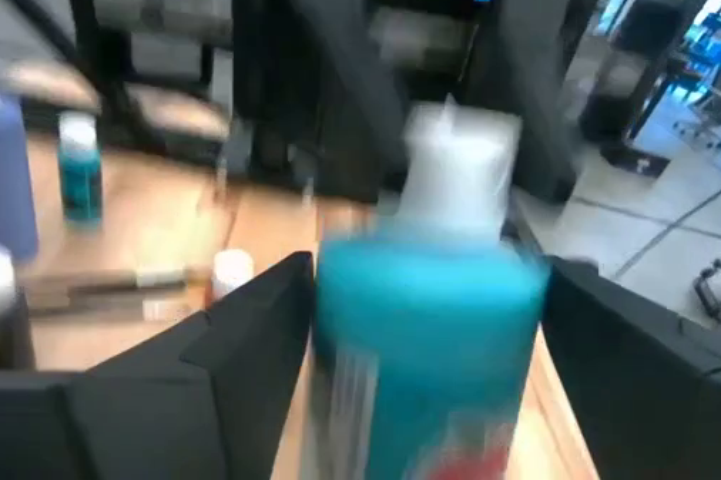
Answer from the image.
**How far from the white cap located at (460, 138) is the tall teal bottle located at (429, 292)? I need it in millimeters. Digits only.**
29

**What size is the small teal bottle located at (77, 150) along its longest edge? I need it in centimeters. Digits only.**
10.5

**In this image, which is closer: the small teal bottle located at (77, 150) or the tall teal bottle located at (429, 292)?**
tall teal bottle

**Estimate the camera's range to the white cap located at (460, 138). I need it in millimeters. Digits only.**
87

